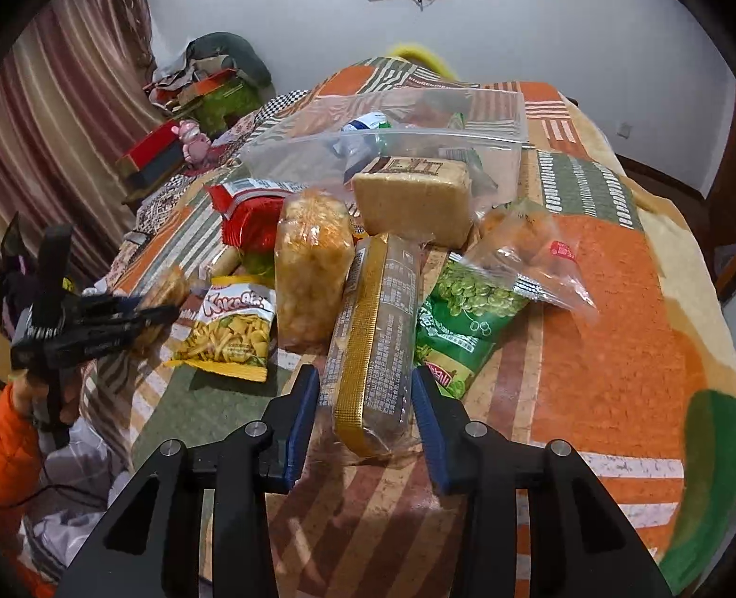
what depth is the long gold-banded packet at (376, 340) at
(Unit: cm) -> Its depth is about 10.4cm.
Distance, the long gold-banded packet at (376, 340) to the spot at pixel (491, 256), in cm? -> Just about 8.1cm.
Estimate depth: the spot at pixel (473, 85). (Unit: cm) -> The spot at pixel (473, 85) sits about 63.8cm away.
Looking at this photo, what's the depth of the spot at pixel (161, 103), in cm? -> Close to 115.9cm.
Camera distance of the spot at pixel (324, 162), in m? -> Close to 0.224m.
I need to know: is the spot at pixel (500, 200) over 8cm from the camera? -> Yes
